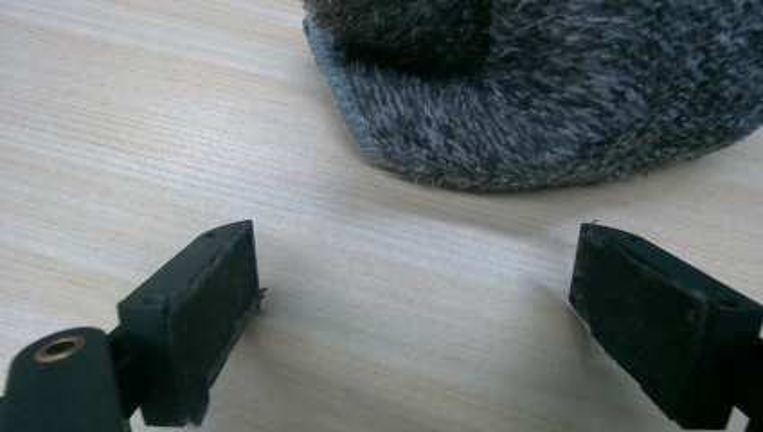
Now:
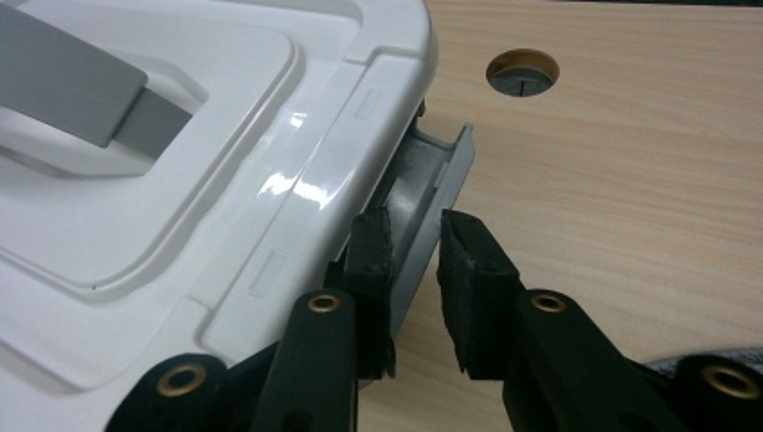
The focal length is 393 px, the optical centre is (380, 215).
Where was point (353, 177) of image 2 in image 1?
out of view
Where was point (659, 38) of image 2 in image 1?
out of view
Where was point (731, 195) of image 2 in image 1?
out of view
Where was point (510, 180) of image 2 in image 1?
out of view
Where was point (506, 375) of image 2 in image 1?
on the gripper
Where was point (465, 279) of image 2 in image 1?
on the gripper
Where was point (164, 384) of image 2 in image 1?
on the gripper
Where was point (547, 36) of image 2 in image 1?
out of view
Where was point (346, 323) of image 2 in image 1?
on the gripper
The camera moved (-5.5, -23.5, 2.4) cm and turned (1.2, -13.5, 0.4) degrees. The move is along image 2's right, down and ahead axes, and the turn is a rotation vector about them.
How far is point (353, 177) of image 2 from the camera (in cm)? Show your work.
Match in image 1: out of view, so can't triangulate
Depth ≈ 10.0 cm
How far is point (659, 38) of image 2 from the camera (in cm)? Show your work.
Match in image 1: out of view, so can't triangulate
Depth ≈ 27.3 cm
